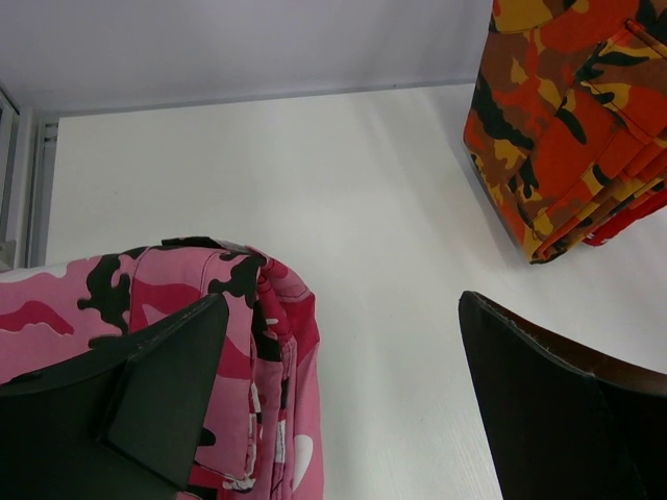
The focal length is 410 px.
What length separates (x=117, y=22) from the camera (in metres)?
0.541

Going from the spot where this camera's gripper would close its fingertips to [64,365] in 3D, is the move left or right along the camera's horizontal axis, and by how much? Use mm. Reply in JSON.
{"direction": "left", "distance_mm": 59}

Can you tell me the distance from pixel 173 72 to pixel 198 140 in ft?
0.362

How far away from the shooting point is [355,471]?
1.383ft

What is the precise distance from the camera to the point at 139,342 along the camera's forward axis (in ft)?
0.319

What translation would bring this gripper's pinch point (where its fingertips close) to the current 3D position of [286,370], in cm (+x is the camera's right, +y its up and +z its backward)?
(-4.2, -7.3, -16.5)

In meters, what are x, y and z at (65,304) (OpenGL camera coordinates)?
(-0.206, -0.041, -0.303)

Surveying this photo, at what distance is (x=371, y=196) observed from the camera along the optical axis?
0.603 meters

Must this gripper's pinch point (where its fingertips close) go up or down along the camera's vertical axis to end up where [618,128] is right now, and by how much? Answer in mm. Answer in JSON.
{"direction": "up", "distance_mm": 134}

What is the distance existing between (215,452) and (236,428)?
27 millimetres

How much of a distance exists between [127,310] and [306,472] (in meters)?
0.174

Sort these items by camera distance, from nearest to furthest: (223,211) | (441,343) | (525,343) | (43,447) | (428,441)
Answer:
(43,447)
(525,343)
(428,441)
(441,343)
(223,211)

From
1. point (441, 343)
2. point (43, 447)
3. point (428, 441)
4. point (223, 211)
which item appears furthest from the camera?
point (223, 211)

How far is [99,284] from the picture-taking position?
301 millimetres

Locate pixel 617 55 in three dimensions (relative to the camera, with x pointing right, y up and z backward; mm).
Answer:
(255, 178, -368)

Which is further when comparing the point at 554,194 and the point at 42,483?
the point at 554,194

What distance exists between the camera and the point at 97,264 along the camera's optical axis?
308 mm

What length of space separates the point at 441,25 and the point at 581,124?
36.3 cm

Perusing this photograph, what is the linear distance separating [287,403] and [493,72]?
48.3 centimetres

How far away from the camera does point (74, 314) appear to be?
30.2 centimetres

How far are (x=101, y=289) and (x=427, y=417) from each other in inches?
13.99

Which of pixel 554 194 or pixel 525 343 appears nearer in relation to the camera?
pixel 525 343

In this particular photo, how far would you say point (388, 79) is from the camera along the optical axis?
2.403 feet

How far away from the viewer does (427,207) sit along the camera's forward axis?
1.982 feet

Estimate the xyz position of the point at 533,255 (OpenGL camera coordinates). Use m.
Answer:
(0.249, -0.006, -0.520)

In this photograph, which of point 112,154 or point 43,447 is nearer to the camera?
point 43,447

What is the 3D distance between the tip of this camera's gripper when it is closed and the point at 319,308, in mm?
362
